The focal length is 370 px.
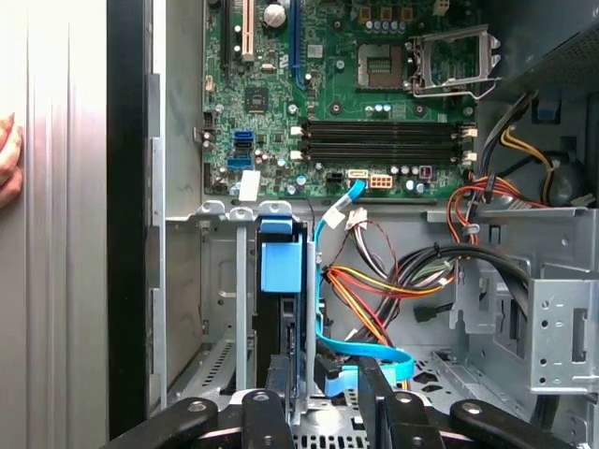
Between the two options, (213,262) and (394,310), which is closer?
(394,310)

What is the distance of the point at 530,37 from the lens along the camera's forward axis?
0.26 metres

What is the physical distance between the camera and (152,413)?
0.19 metres

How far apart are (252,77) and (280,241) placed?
0.20 metres

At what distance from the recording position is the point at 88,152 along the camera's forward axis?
35.4 cm

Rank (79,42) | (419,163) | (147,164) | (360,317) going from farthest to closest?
1. (79,42)
2. (419,163)
3. (360,317)
4. (147,164)

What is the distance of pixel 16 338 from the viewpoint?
360 mm

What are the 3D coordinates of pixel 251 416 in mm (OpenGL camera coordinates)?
(-13, -49, -97)

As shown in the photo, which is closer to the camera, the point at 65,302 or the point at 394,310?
the point at 394,310

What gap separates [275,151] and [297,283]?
0.17 metres

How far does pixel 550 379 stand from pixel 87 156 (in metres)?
0.40

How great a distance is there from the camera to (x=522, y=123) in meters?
0.34

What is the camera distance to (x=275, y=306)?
0.20 meters

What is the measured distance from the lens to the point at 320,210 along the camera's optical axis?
0.34m

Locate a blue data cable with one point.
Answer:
(360, 354)

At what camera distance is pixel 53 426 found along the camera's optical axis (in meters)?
0.36

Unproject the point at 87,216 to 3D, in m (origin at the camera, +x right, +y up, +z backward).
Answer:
(-0.206, 0.013, -0.357)

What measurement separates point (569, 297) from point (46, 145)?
43.5 centimetres
